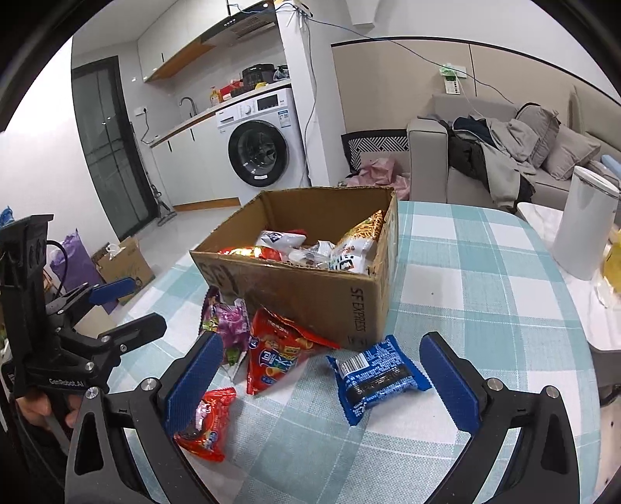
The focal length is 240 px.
In the comparison between the spot at column 190, row 95 and the spot at column 132, row 356, the closer to the camera is the spot at column 132, row 356.
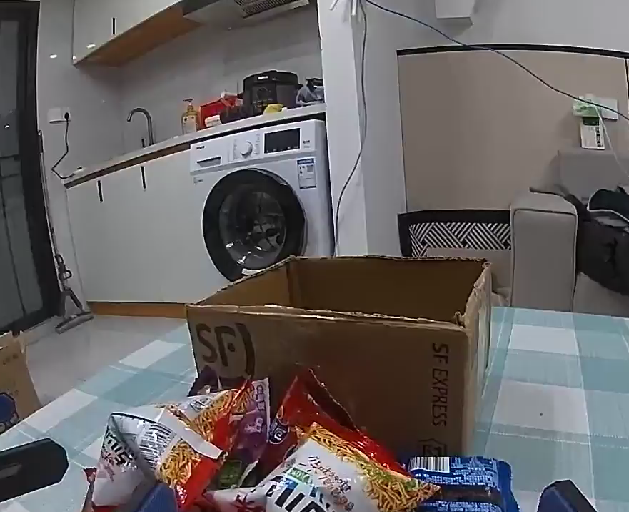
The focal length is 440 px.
In the comparison between the spot at column 600, row 254 and the spot at column 433, row 88, the closer to the camera is the spot at column 600, row 254.
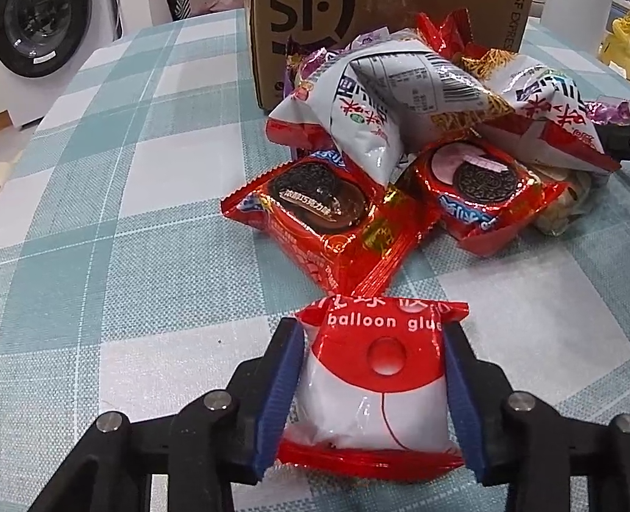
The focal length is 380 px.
In the comparison between the spot at column 172, row 198 and the spot at column 238, row 496, the closer to the camera is the spot at column 238, row 496.
